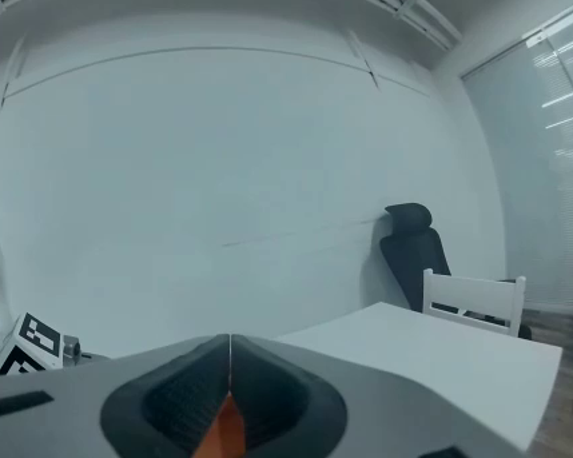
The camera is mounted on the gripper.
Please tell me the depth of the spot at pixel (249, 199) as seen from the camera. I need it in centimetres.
85.1 cm
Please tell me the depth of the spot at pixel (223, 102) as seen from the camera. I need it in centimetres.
84.8 cm
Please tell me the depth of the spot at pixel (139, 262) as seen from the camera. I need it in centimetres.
64.0 cm
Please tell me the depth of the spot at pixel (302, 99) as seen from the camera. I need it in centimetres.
104.0 cm
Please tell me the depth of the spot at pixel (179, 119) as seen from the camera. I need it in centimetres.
75.4 cm
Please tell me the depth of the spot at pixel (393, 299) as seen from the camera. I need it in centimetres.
116.4 cm
